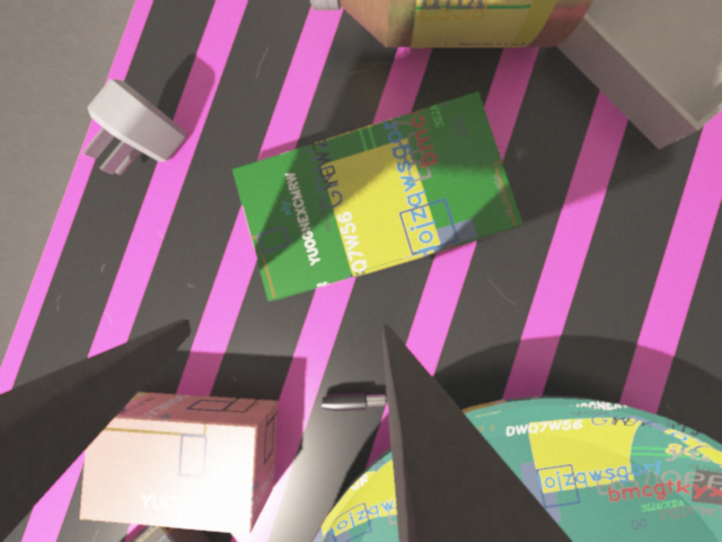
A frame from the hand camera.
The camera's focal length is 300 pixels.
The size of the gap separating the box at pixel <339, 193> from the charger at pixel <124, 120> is 4.2cm.
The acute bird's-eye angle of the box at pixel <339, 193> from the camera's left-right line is 16 degrees.
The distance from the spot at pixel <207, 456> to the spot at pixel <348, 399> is 6.9cm.
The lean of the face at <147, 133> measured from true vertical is 0 degrees.
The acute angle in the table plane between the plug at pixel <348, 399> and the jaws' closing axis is 5 degrees.
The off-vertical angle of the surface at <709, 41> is 90 degrees.
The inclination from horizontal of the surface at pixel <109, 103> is 0 degrees.
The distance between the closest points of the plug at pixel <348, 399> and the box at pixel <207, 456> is 2.6cm.
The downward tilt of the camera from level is 86 degrees.
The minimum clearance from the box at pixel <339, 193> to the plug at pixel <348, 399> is 5.7cm.
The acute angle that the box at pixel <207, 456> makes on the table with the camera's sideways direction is 2 degrees.
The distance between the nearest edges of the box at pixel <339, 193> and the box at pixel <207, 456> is 5.6cm.
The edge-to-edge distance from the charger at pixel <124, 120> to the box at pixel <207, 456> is 11.8cm.
